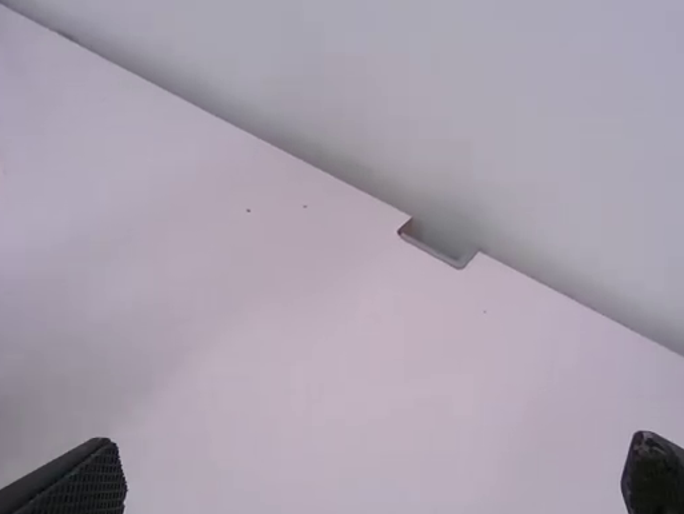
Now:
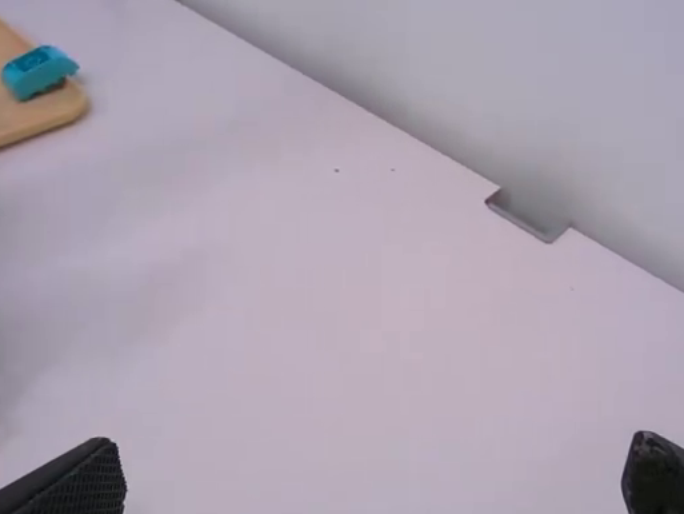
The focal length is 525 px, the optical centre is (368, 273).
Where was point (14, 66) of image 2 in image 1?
out of view
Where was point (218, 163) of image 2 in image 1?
[124, 211]
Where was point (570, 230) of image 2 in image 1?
[478, 254]
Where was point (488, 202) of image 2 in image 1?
[401, 232]
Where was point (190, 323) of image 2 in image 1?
[102, 384]
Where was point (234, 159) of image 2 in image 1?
[141, 206]
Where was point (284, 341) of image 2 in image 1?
[205, 392]
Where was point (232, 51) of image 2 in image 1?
[134, 92]
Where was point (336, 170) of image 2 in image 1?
[249, 210]
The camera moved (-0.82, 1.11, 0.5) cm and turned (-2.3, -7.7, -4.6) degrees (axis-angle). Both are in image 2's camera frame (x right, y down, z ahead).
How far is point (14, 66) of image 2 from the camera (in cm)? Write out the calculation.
Same point in image 1: out of view, so can't triangulate
Estimated depth: about 47.6 cm
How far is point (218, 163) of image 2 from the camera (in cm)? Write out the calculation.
Same point in image 1: (124, 211)
Lens distortion: small
Without the rotation = (124, 211) rotated by (2.3, 7.7, 4.6) degrees = (210, 177)
Disparity in y = 177 - 163 = 14 px
Pixels from centre = 177 - 273 = -96 px
Depth = (focal length * move down - pixels from centre * move ahead) / disparity = (525 * 1.11 - (-96) * 0.5) / 14 = (582.75 - (-48)) / 14 = 630.75 / 14 = 45.1 cm
